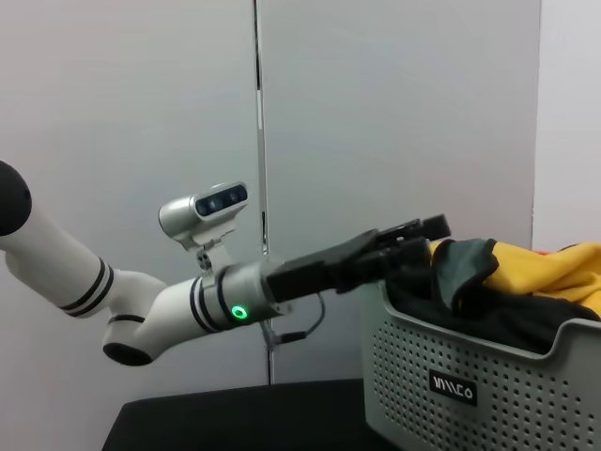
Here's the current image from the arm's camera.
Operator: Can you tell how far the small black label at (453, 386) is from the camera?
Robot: 51.8 cm.
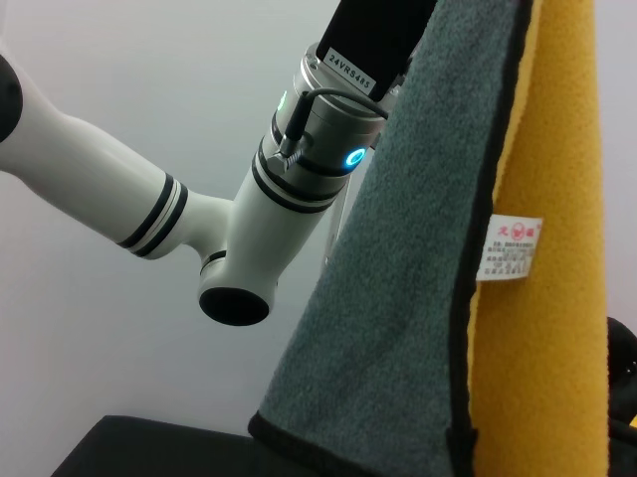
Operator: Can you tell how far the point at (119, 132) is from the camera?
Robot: 57.2 cm.
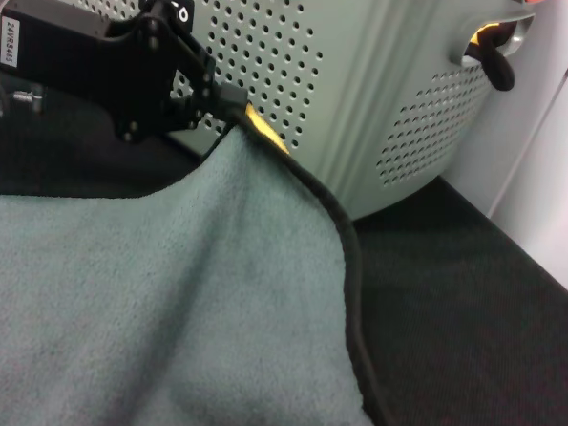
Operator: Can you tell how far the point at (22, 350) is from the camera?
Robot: 25.5 cm.
